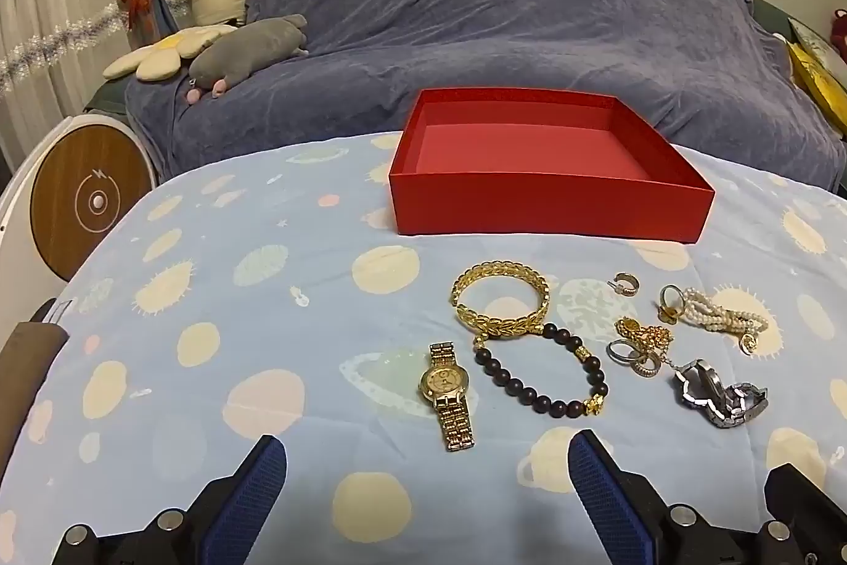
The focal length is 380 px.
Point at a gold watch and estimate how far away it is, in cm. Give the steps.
Pixel: (443, 382)
Opposite edges: (426, 398), (465, 395)
Size in the image = √((465 - 426)² + (398 - 395)²) = 39 px
Real size ≈ 1.8 cm
Depth = focal length · real size / size in the image = 380 · 1.8 / 39 = 17.5 cm
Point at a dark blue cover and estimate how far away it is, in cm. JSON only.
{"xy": [409, 12], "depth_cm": 90.2}
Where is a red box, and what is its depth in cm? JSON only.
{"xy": [484, 159], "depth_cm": 34.7}
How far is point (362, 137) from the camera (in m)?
0.419
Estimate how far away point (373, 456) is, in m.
0.168
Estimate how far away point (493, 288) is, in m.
0.230
